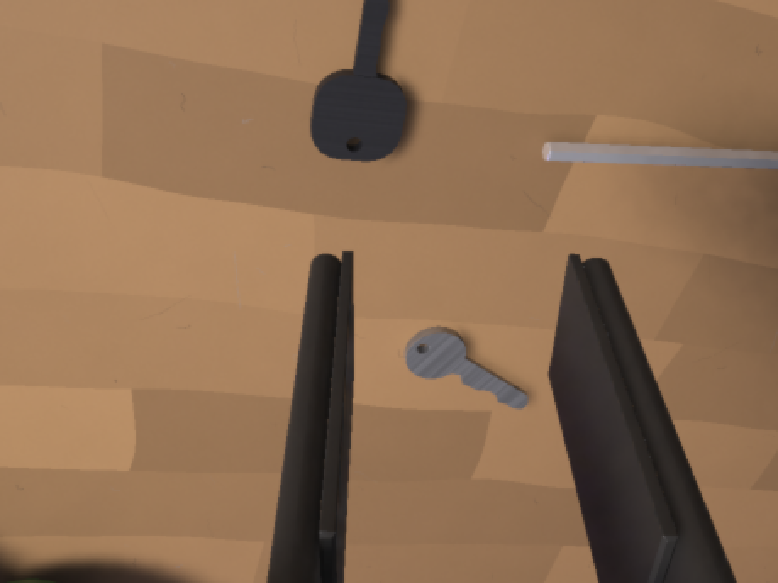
- Distance the end effector must still advance to come level with the key at (x=361, y=92)? No need to be exact. Reply in plain English.
- 99 millimetres.
- How far apart are the fingertips and the key at (x=455, y=361)? No need to be exact. Reply in plain English.
- The gap is 149 millimetres.
- Does the driver bit lie closer than 70 millimetres to the tips of the claw?
- No
- Need the left-right offset of the key at (x=361, y=92) wrt the fingertips. No need to be exact. Reply in plain English.
- Best guess: 15 millimetres to the left.
- How far ahead of the fingertips, in the direction they point, is the spot at pixel (x=766, y=331)? No need to be exact. Reply in plain English.
- 125 millimetres.
